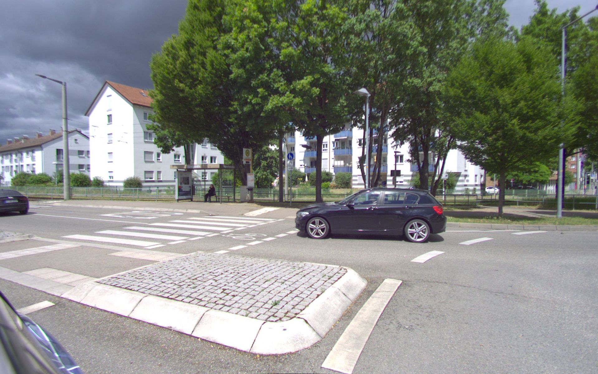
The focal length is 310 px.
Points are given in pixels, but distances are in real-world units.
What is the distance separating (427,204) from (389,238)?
73.1 inches

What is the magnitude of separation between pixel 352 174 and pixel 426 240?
40.3 m

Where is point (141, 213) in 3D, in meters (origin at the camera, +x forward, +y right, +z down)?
(16.33, -8.02, 1.38)

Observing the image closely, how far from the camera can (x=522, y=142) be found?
10738 millimetres

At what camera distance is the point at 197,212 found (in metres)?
16.2

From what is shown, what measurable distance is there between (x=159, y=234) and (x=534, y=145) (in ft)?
41.6

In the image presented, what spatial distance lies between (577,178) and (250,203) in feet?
169

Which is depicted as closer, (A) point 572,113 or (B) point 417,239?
(B) point 417,239

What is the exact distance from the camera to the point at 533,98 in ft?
35.1

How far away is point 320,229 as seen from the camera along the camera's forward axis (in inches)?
409

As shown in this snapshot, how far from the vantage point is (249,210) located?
54.1 ft

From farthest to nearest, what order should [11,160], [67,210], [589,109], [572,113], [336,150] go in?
1. [11,160]
2. [336,150]
3. [67,210]
4. [589,109]
5. [572,113]

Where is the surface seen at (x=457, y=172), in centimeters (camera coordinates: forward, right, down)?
(3950, 2079, -168)

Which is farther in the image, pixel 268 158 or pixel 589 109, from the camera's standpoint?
pixel 268 158

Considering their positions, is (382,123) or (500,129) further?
(382,123)

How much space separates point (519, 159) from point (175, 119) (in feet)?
60.6

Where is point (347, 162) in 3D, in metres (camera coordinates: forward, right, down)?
(50.07, 8.48, -3.63)

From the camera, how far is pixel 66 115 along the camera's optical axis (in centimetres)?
2493

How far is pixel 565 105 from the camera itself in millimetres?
10540

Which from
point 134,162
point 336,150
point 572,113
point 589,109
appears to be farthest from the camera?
point 336,150

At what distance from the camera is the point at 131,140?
42.5 m

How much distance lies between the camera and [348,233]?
927 centimetres

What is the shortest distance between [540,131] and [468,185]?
35.4 m
